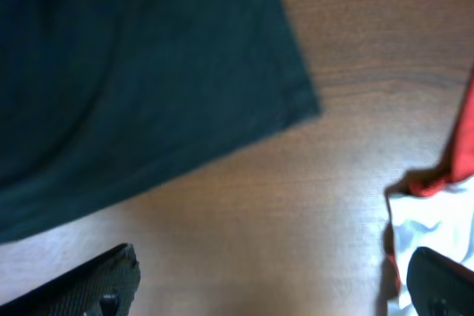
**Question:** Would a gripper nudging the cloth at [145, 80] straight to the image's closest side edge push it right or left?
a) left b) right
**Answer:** a

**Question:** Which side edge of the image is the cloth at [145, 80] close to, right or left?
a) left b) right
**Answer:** a

